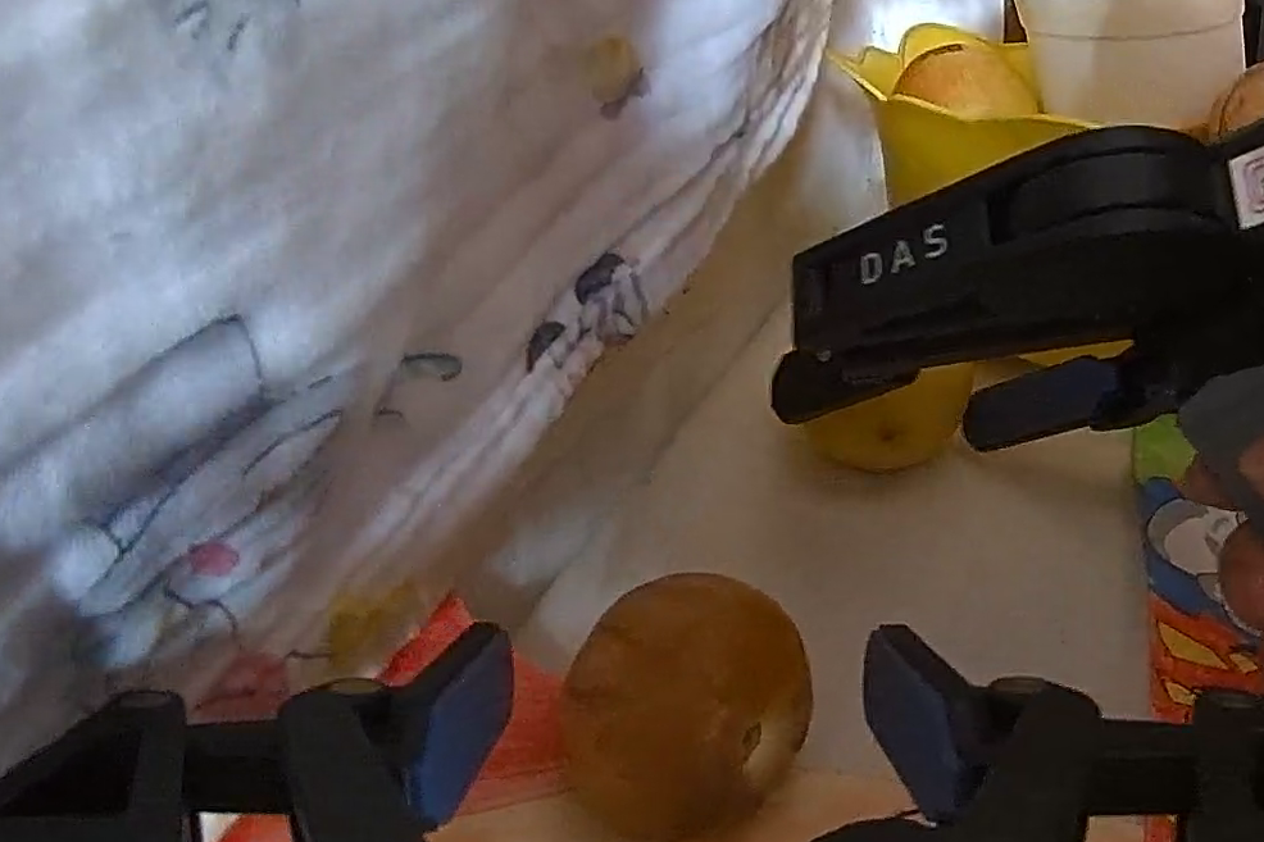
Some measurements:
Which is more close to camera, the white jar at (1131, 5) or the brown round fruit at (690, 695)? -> The brown round fruit.
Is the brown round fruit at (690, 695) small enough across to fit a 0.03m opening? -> No.
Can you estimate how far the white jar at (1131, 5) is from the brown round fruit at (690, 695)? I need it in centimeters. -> 24cm.
